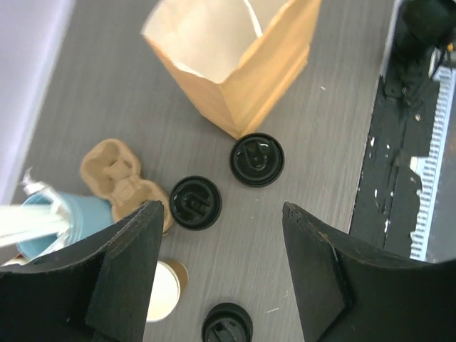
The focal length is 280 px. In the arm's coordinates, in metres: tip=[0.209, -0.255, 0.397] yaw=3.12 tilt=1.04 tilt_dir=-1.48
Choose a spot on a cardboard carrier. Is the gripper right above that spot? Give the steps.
Cardboard carrier: at (233, 53)
Where the gripper would land: (262, 212)
Gap right in the picture ≈ -0.013 m
Gap up in the picture ≈ 0.163 m
Picture right, in the arm's axes = (cos(yaw), sin(yaw)) = (cos(3.12), sin(3.12)) = (-1.000, 0.022)
Picture up, in the arm's axes = (-sin(yaw), cos(yaw)) = (-0.022, -1.000)
Move = gap right × picture right + gap up × picture up = -0.013 × (-1.000, 0.022) + 0.163 × (-0.022, -1.000) = (0.009, -0.163) m
Target = tip + move = (0.209, -0.255) + (0.009, -0.163) = (0.218, -0.418) m
Length of the move = √(0.009² + (-0.163)²) = 0.163 m
Lined up (within 0.02 m)? 0.163 ≥ 0.02, so no
